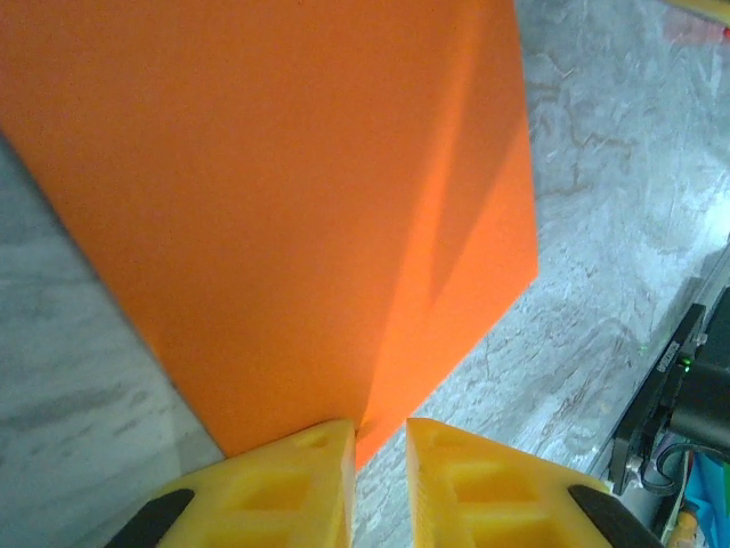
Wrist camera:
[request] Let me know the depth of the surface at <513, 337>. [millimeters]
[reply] Approx. 144 millimeters
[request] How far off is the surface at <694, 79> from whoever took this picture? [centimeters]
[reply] Approx. 22.1 centimeters
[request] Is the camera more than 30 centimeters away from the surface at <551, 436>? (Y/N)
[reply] N
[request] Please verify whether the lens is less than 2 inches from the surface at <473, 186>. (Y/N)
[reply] N
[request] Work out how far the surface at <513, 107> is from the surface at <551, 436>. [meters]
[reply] Approx. 0.153 meters
